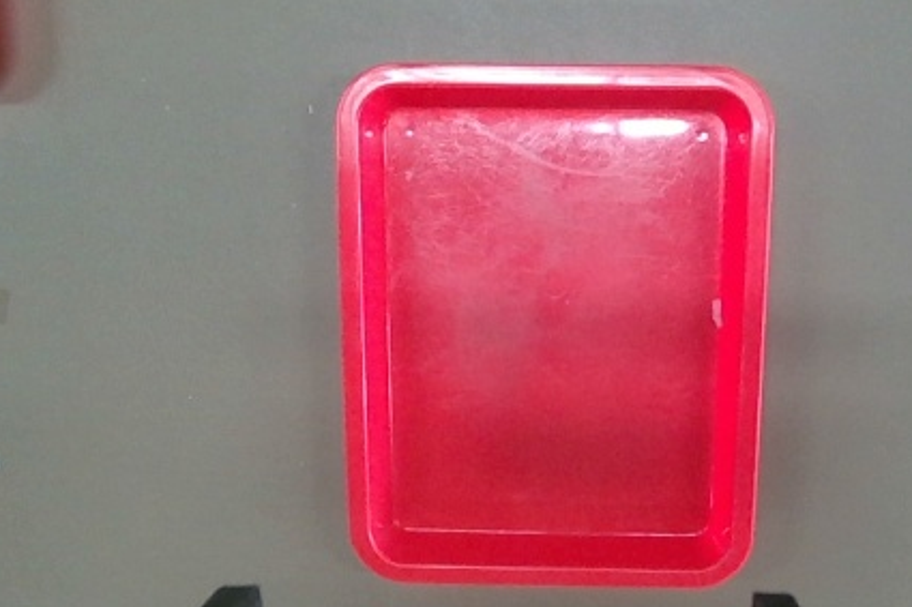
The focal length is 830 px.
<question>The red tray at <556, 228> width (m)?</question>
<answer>0.263 metres</answer>
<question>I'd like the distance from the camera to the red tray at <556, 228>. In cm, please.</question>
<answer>53.8 centimetres</answer>
